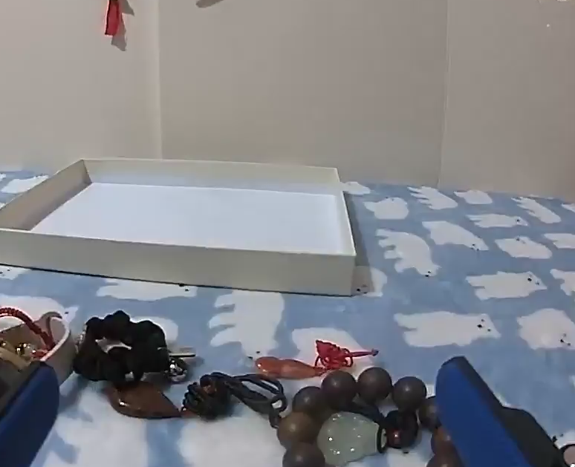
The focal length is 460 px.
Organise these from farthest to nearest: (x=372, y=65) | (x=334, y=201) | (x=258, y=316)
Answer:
(x=372, y=65) → (x=334, y=201) → (x=258, y=316)

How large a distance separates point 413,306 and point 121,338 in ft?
0.680

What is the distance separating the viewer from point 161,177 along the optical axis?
535 millimetres

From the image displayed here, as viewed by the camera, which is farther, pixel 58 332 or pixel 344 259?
pixel 344 259

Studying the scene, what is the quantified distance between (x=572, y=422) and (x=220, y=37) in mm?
561

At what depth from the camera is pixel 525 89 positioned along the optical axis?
59.6cm

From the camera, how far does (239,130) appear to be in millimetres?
603

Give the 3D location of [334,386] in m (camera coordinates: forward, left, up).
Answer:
(0.225, -0.025, -0.078)

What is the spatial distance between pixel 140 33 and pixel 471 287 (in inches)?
19.98

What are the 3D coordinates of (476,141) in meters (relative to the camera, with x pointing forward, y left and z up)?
(0.628, -0.283, 0.134)

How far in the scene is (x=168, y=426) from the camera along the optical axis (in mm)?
207

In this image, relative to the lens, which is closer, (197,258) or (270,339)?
(270,339)

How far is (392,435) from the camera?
0.201 m

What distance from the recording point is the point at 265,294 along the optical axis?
13.32 inches

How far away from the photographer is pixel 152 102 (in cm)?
58.7

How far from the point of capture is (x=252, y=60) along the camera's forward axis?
0.569 metres

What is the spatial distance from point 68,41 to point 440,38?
0.522 meters

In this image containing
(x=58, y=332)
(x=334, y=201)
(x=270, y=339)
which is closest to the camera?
(x=58, y=332)

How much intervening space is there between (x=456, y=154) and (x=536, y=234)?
21.5 cm

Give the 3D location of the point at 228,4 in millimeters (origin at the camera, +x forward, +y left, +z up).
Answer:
(538, 72, 299)

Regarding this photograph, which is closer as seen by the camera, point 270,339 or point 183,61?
point 270,339

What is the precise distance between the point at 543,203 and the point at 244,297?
46.5cm

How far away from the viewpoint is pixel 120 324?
26.3 centimetres
